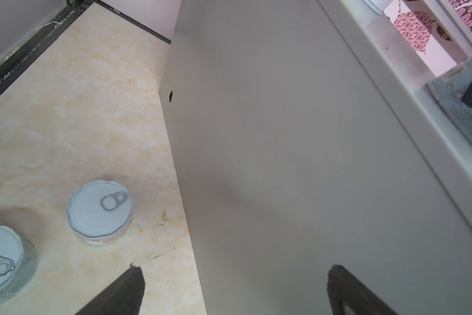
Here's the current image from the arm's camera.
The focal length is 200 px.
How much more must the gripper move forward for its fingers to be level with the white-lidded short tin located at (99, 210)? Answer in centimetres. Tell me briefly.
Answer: Around 14.8cm to go.
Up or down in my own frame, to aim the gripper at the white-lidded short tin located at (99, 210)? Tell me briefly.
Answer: Shift down.
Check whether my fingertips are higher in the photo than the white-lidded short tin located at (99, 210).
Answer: No.
